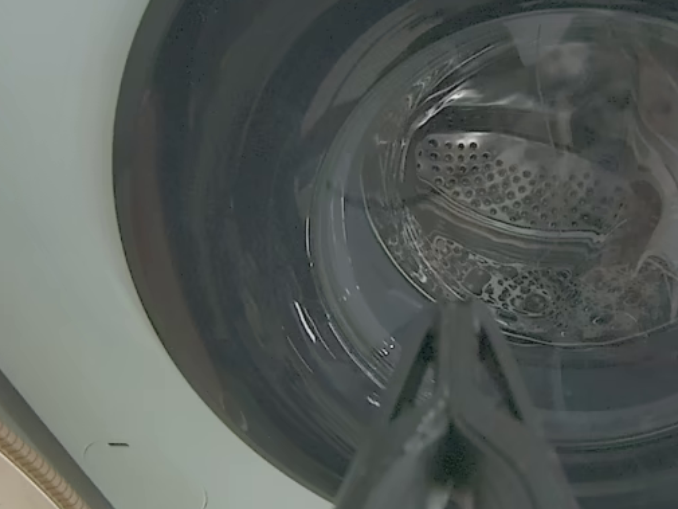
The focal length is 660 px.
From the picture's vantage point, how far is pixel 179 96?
1.160ft

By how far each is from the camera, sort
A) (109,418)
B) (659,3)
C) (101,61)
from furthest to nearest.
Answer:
(109,418)
(101,61)
(659,3)

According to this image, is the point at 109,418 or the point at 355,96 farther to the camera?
the point at 109,418

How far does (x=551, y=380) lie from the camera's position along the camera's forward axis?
17.74 inches

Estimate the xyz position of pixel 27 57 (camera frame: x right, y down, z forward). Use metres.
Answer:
(-0.173, -0.110, 0.404)

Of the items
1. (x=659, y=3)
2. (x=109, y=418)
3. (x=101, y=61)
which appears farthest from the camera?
(x=109, y=418)

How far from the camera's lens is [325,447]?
0.465 meters

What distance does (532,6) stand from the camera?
302mm

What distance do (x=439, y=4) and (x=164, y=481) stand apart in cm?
46.0

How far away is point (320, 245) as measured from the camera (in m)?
0.408

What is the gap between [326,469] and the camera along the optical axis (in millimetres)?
469

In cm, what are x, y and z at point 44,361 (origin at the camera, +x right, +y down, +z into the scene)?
(-22.3, 8.4, 53.6)

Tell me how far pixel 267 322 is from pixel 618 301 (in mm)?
230

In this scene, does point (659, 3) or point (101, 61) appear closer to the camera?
point (659, 3)

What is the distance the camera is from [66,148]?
1.398 ft

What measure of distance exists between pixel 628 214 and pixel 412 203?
133 millimetres

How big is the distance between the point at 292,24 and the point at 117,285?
233 millimetres

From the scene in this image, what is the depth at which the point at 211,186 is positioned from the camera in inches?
14.80

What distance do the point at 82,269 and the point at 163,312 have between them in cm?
8.8

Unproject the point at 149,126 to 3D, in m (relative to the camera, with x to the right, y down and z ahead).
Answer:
(-0.097, -0.066, 0.366)

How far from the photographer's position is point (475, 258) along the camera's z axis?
43.1 cm
